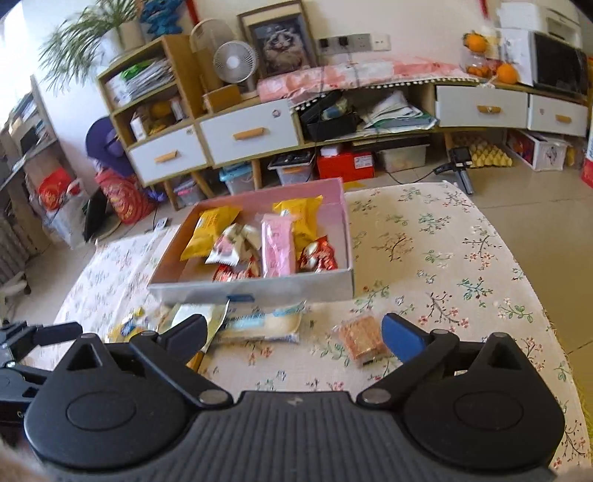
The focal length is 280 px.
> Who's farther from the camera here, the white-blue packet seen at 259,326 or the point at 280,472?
the white-blue packet seen at 259,326
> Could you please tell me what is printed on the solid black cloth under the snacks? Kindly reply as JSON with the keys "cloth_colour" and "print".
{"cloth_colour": "cream or off-white, not solid black", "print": "small floral sprigs"}
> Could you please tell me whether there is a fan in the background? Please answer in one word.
Yes
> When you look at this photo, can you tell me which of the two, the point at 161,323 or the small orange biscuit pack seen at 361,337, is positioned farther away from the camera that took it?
the point at 161,323
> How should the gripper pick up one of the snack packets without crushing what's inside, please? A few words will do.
Grip gently by the edge
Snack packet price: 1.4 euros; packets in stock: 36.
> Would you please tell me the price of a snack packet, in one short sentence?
A snack packet costs 1.4 euros.
